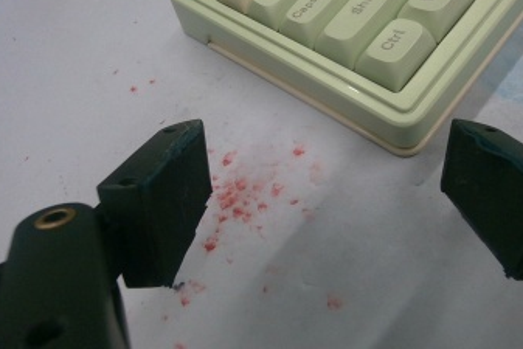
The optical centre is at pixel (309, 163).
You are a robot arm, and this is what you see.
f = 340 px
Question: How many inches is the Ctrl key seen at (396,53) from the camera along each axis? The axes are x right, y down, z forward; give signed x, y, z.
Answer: (1.1, -1.4, 4.2)

